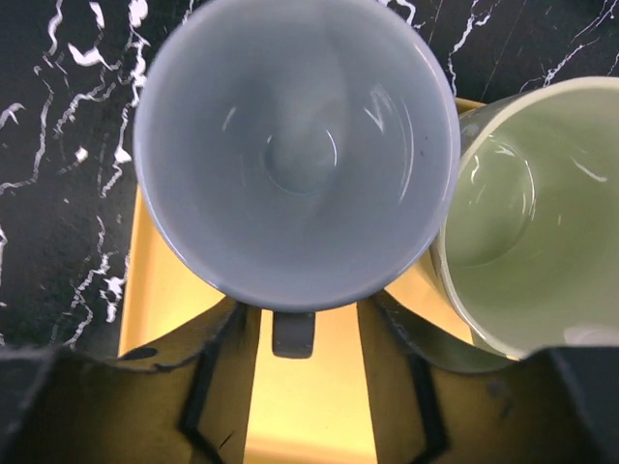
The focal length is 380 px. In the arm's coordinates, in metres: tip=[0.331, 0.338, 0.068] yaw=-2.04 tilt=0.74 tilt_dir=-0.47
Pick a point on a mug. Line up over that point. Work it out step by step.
Mug: pixel (297, 140)
Spot straight below the gripper: (308, 285)
Error right in the picture: about -0.003 m
Error up in the picture: about 0.055 m
Picture right, in the arm's axes = (cos(yaw), sin(yaw)) = (cos(-2.04), sin(-2.04)) = (-0.452, -0.892)
Picture up, in the arm's axes = (-sin(yaw), cos(yaw)) = (0.892, -0.452)
Move = error right * picture right + error up * picture up = -0.003 * (-0.452, -0.892) + 0.055 * (0.892, -0.452) = (0.050, -0.022) m
Goal = tip + move = (0.331, 0.338) + (0.050, -0.022) = (0.381, 0.316) m
Distance to move = sqrt(0.050^2 + (-0.022)^2) = 0.055 m
Lined up before moving (within 0.02 m)? 0.055 >= 0.02, so no
